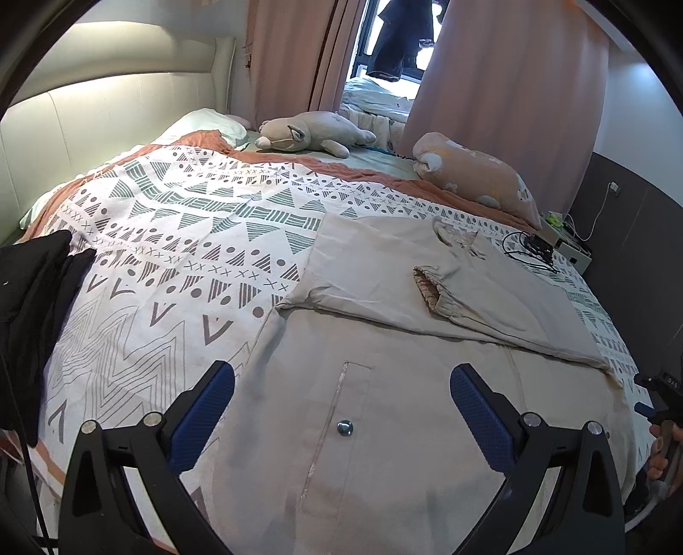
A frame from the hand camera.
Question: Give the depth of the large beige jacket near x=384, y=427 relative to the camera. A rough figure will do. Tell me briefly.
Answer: Close to 21 cm.

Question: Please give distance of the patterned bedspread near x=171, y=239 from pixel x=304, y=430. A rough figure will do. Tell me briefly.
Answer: That's roughly 38 cm.

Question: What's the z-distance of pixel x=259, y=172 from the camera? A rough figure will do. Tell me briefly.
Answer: The depth is 65 cm.

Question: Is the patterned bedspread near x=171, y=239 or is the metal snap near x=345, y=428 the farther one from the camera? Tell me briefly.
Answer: Probably the patterned bedspread.

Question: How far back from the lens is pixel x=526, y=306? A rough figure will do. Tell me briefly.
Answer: Approximately 41 cm.

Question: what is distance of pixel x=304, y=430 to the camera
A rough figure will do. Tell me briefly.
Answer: 20 cm.

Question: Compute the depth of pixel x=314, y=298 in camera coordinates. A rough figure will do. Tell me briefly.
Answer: The camera is 32 cm from pixel x=314, y=298.

